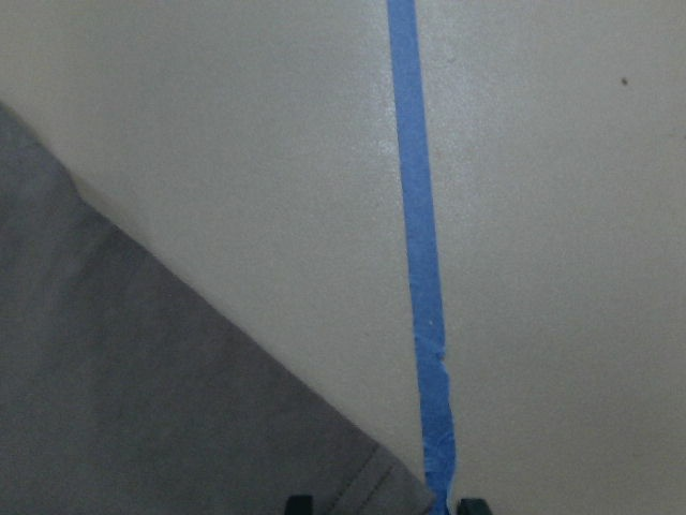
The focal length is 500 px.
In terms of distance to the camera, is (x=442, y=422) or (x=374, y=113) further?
(x=374, y=113)

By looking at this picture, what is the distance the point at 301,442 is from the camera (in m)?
0.155

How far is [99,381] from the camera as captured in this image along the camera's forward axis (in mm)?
161

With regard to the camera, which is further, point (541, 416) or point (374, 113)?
point (374, 113)

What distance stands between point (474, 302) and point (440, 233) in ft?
0.083

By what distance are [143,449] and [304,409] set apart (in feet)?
0.171

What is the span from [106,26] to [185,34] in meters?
0.032

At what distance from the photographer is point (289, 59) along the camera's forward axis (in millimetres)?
182

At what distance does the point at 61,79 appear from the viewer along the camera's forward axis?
186mm

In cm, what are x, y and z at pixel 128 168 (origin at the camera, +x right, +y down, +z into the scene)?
(-7.7, -3.1, 17.7)

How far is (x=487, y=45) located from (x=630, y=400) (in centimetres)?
12.9

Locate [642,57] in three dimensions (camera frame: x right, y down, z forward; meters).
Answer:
(0.106, -0.071, 0.176)

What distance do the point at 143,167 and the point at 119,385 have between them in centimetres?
7.5

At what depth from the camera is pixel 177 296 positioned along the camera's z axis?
166 mm

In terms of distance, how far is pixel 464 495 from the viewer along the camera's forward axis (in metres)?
0.150

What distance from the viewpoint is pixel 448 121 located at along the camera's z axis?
174 millimetres

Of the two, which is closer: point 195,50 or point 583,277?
point 583,277

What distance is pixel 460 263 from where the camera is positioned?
164 mm

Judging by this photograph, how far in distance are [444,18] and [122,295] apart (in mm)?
151

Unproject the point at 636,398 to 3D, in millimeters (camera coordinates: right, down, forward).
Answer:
(90, 44, 153)

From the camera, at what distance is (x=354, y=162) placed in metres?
0.173
